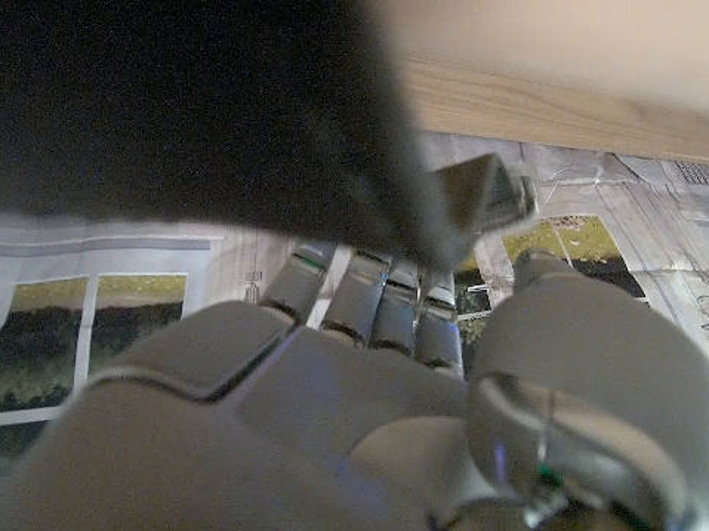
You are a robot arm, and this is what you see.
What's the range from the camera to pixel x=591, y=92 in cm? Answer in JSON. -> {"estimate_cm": 39.8}
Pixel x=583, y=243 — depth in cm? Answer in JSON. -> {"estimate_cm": 38.2}
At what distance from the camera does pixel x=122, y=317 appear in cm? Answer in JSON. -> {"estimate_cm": 39.2}
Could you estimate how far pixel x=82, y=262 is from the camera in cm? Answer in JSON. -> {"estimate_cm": 41.1}
